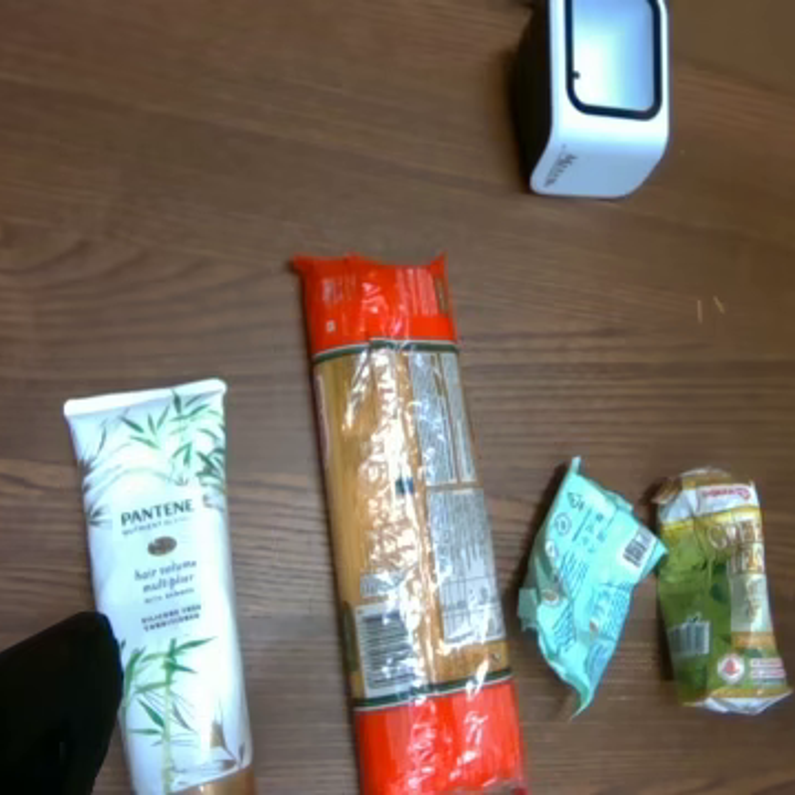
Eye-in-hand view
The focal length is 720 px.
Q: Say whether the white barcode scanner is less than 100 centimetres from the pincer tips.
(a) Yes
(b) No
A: (a) Yes
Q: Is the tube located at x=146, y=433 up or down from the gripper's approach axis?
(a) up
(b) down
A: (b) down
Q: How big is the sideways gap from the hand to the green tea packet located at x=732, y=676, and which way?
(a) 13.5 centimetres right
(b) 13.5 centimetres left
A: (a) 13.5 centimetres right
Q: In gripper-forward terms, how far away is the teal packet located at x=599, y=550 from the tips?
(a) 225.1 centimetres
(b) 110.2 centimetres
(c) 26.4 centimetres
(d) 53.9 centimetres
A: (c) 26.4 centimetres
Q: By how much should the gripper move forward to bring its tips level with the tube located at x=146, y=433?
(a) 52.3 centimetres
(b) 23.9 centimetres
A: (b) 23.9 centimetres
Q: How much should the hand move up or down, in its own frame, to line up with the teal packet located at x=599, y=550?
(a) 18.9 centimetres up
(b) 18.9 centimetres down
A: (b) 18.9 centimetres down
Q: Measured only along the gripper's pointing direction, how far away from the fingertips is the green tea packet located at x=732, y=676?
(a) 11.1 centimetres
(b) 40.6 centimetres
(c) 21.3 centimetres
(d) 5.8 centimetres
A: (c) 21.3 centimetres
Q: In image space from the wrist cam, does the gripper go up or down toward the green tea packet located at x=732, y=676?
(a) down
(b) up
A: (a) down
